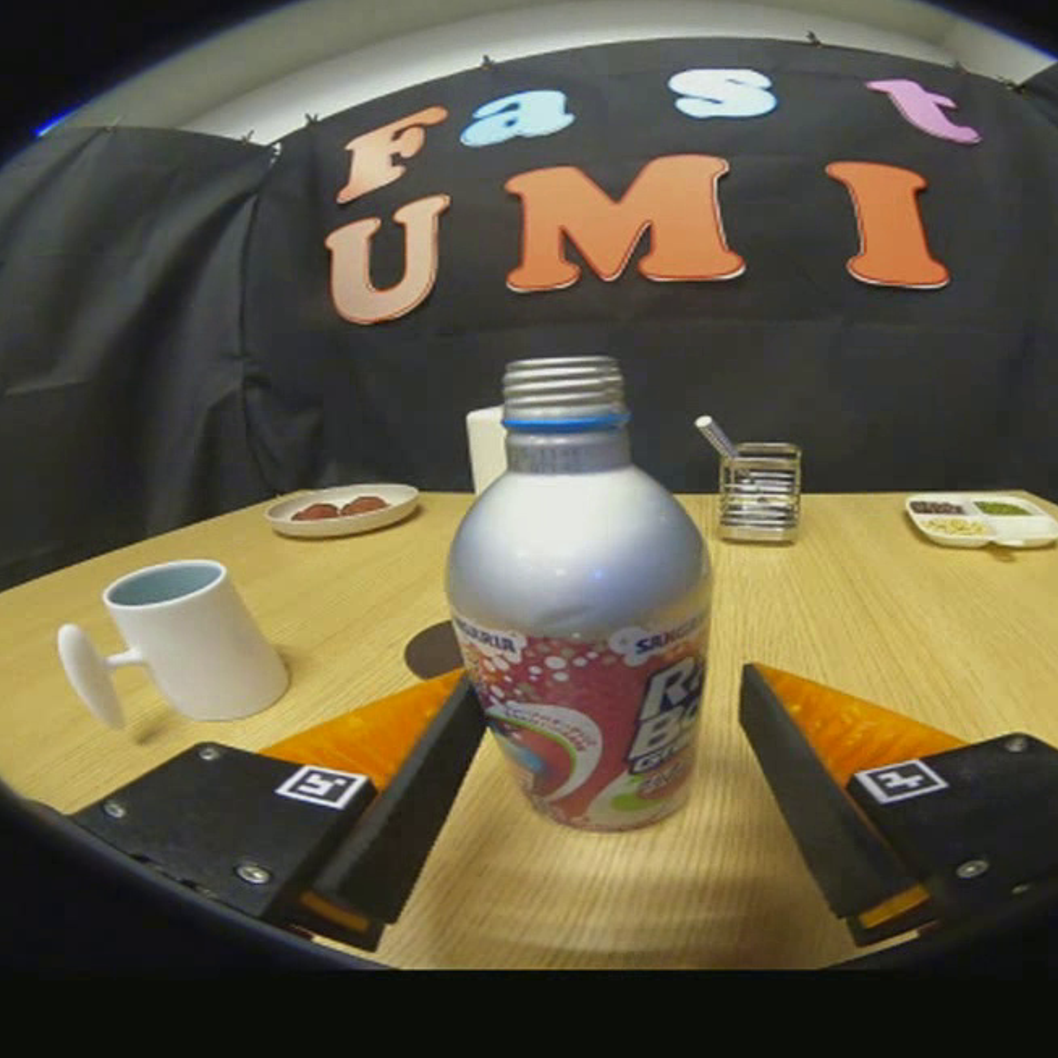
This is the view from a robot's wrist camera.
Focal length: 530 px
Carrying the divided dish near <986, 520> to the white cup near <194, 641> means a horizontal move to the left in the frame.
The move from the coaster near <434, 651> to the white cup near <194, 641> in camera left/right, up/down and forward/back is 9.8 centimeters left, 3.1 centimeters up and 12.0 centimeters back.
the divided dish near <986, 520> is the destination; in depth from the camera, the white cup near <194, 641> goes farther
